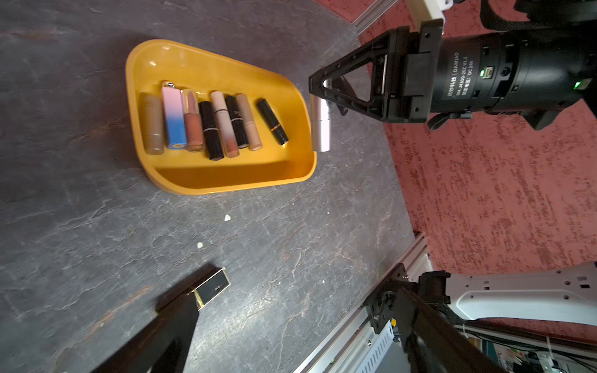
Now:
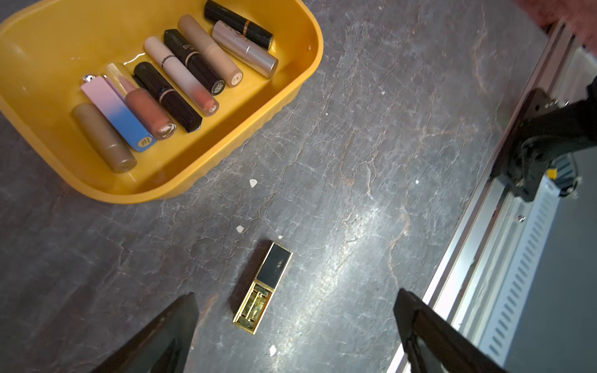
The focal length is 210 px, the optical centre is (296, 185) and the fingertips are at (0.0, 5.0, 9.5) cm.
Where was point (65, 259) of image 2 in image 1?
[49, 184]
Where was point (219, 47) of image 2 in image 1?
[255, 126]
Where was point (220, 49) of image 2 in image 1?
[255, 127]
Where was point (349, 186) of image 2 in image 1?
[283, 259]
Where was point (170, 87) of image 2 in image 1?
[216, 127]
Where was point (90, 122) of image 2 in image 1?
[153, 111]
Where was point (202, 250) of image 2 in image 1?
[163, 245]
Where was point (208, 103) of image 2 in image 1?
[233, 151]
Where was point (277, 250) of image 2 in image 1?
[221, 276]
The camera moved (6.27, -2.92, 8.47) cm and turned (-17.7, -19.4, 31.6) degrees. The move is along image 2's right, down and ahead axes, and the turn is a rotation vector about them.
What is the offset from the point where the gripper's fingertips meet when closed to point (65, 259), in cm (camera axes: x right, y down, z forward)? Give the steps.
In image 1: (49, 184)
Lens distortion: small
Without the rotation = (49, 184) rotated by (17.7, 19.4, -31.6) degrees = (186, 210)
Disparity in x = 186 − 65 = 121 px
Pixels from centre = 186 − 296 = -110 px
Depth = (focal length × move right − pixels from centre × move ahead) / disparity = (210 × 6.27 − (-110) × 8.47) / 121 = (1316.7 − (-931.7)) / 121 = 2248.4 / 121 = 18.6 cm
Right of the camera ≈ -20.5 cm
Down from the camera ≈ 6.2 cm
From the fingertips = (right, down, depth) − fingertips = (-20.5, 6.2, 18.6) − (0.0, 5.0, 9.5) = (-20.5, 1.2, 9.1) cm
Between the fingers? no
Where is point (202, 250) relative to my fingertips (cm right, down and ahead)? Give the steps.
In image 1: (163, 245)
Lens distortion: small
Without the rotation = (163, 245) rotated by (17.7, 19.4, -31.6) degrees = (275, 211)
Disparity in x = 275 − 202 = 73 px
Pixels from centre = 275 − 296 = -21 px
Depth = (focal length × move right − pixels from centre × move ahead) / disparity = (210 × 6.27 − (-21) × 8.47) / 73 = (1316.7 − (-177.87)) / 73 = 1494.57 / 73 = 20.5 cm
Right of the camera ≈ -9.2 cm
Down from the camera ≈ 6.0 cm
From the fingertips = (right, down, depth) − fingertips = (-9.2, 6.0, 20.5) − (0.0, 5.0, 9.5) = (-9.2, 1.0, 11.0) cm
Between the fingers? no
